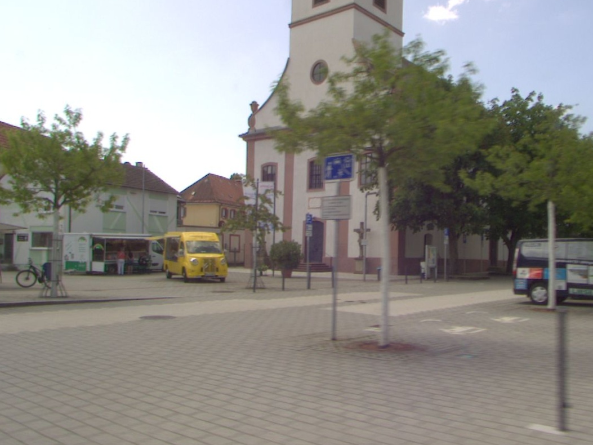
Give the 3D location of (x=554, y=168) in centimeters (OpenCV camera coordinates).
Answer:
(754, -152, 1567)

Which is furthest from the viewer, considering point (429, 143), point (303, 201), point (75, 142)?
point (303, 201)

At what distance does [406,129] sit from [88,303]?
11145 mm

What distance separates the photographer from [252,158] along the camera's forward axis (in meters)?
49.7

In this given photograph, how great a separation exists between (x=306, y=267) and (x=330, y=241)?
2863mm

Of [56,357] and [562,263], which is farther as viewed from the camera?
[562,263]

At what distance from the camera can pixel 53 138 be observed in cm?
1528

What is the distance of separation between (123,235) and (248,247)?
1505 cm

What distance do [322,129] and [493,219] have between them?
96.5 feet

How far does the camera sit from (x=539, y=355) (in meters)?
8.04

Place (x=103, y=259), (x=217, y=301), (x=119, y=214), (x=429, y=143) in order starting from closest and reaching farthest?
(x=429, y=143)
(x=217, y=301)
(x=103, y=259)
(x=119, y=214)

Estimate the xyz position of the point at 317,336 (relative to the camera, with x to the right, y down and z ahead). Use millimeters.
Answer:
(411, 2060, 10335)

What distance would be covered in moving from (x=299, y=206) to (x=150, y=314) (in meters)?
32.6

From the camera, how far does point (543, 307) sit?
1612 centimetres

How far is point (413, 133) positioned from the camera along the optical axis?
25.7ft

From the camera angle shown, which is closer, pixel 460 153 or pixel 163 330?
pixel 460 153

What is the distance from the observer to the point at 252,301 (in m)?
17.6

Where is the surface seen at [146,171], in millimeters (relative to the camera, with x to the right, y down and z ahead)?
(-12337, -4035, 47301)

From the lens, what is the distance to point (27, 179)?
15.8 m

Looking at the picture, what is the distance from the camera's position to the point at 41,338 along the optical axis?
9766 millimetres

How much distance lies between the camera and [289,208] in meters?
46.4

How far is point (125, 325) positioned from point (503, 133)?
27.6 meters

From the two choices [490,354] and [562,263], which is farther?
[562,263]
